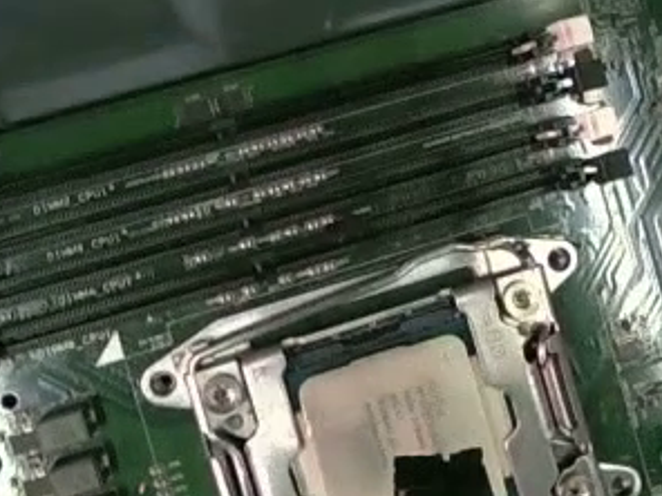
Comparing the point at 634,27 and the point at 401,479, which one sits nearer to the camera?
the point at 401,479

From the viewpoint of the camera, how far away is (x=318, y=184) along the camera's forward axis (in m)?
0.200

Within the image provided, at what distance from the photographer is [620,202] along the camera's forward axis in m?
0.208

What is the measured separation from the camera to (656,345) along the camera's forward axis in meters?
0.211

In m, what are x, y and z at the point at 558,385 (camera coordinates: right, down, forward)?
(0.052, 0.031, 0.204)

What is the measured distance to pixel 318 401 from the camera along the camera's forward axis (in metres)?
0.198

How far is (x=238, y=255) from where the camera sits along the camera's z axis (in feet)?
0.659

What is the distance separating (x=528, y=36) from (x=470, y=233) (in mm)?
47

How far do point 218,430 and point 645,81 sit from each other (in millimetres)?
127

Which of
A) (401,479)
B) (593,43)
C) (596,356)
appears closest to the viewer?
(401,479)

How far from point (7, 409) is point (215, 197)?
6.4 cm

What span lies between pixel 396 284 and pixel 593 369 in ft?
0.170

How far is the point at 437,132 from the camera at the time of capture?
201mm

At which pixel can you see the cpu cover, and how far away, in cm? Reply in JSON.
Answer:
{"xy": [235, 423], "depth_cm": 20.2}

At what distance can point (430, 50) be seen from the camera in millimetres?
199

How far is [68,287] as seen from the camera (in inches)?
7.82

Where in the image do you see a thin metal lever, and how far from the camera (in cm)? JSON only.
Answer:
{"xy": [441, 266], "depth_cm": 20.3}

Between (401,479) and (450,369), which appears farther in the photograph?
(450,369)

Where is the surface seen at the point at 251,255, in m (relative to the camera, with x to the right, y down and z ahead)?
(-0.017, 0.001, 0.201)
